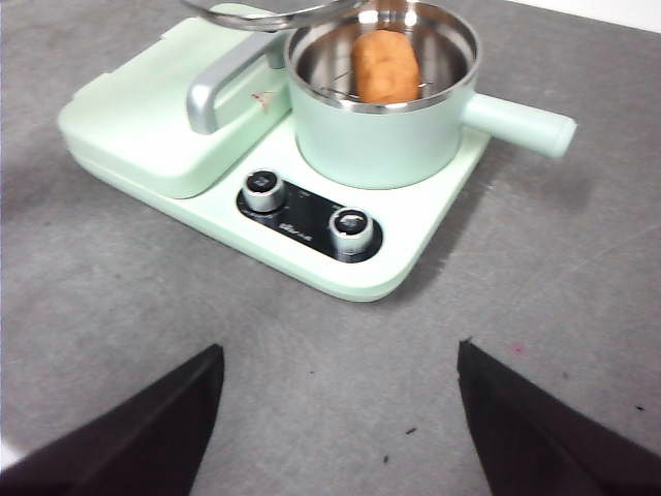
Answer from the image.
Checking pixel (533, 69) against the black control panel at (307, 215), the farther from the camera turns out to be pixel (533, 69).
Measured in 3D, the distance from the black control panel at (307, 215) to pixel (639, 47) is 534 millimeters.
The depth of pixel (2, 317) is 400 millimeters.
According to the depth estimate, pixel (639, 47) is 610 millimeters from the camera.
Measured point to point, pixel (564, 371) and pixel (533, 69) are 401 millimeters apart.
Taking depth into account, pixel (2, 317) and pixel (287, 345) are 249 millimeters apart.
